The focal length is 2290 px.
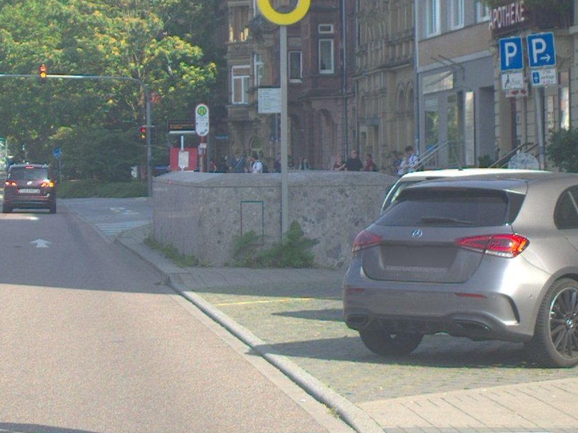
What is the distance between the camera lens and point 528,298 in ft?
53.6

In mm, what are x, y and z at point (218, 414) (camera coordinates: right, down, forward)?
(-429, 1184, 13830)

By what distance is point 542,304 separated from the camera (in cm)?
1639

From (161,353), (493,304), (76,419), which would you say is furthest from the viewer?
(161,353)

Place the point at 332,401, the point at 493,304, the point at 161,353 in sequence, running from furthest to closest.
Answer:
the point at 161,353 → the point at 493,304 → the point at 332,401

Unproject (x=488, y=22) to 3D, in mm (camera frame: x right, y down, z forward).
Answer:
(6109, -5896, 70410)

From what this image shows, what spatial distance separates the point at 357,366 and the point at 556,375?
5.02 feet

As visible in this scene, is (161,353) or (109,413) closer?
(109,413)

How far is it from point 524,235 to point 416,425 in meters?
3.68

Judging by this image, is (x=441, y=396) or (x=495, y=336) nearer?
(x=441, y=396)

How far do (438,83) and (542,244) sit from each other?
2477 inches

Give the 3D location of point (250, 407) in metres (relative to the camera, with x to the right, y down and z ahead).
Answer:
(-0.24, 1.17, 14.26)

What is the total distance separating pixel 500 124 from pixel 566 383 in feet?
175

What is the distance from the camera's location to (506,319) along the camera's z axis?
16368 millimetres

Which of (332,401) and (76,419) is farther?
(332,401)

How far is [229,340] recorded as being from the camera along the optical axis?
19.9 metres

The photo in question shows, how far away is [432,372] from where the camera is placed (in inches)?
647

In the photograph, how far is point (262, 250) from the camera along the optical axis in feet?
107

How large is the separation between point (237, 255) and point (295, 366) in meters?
15.4

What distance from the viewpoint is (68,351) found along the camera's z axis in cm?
1836

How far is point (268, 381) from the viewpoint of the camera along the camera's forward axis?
52.7 ft

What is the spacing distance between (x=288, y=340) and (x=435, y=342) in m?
2.04

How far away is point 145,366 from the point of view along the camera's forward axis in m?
17.1
